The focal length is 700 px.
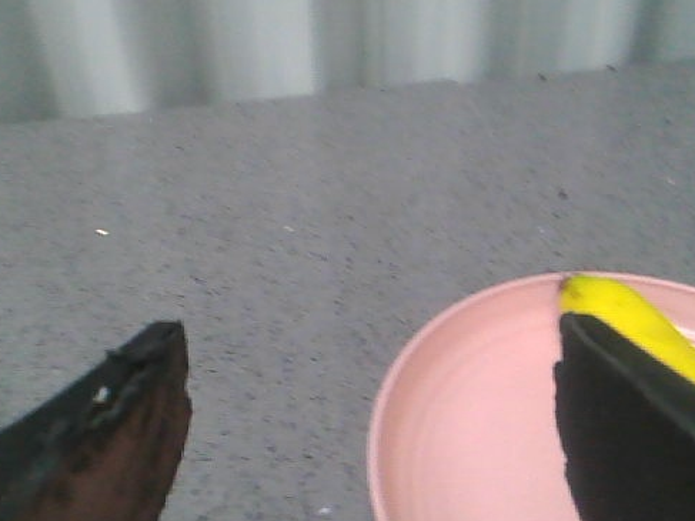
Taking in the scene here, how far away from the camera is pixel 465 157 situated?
0.50 m

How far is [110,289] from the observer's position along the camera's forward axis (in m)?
0.41

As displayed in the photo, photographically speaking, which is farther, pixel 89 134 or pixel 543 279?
pixel 89 134

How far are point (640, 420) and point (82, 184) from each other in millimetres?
474

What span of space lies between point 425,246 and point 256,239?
0.10m

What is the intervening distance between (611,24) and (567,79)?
60 millimetres

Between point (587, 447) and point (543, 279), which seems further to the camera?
point (543, 279)

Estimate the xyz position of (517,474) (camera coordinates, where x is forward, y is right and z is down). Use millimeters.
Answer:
(291, 68, 86)

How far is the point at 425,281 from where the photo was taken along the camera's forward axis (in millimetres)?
394

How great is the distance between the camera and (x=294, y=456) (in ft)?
1.02

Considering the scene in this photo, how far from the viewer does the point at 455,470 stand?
29.4cm

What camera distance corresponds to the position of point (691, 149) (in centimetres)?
49.2

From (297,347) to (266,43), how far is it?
314mm

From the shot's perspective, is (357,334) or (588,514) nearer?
(588,514)

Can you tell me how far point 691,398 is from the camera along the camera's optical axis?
8.5cm

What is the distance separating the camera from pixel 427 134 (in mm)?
531

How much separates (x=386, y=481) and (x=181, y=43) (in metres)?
0.43

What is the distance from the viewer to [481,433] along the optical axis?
1.006ft

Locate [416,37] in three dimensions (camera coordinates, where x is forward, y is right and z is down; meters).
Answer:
(0.592, 0.059, -0.192)

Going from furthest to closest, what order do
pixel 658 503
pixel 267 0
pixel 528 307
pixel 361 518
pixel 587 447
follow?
pixel 267 0 > pixel 528 307 > pixel 361 518 > pixel 587 447 > pixel 658 503

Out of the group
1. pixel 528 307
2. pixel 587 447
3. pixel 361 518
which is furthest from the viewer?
pixel 528 307

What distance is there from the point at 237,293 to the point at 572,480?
30.1cm

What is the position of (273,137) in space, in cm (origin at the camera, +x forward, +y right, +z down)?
(54.0, -5.8, -9.5)
